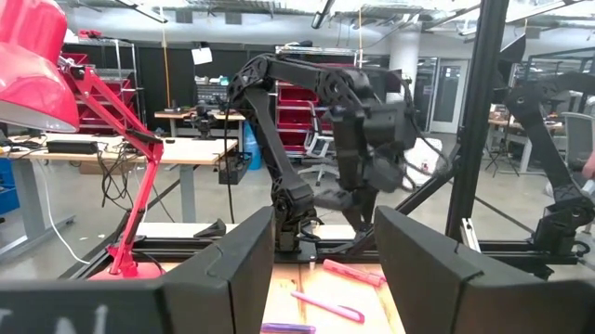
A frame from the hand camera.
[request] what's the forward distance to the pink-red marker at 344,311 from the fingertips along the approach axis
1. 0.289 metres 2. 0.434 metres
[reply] 1
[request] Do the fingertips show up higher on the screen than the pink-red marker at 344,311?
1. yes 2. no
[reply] 1
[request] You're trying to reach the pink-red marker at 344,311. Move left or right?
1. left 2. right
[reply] 2
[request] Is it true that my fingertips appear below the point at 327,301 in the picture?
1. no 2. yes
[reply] 1
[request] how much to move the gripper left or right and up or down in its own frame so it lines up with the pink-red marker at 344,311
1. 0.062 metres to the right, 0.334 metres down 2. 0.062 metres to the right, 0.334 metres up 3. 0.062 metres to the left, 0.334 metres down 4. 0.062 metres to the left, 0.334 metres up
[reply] 1
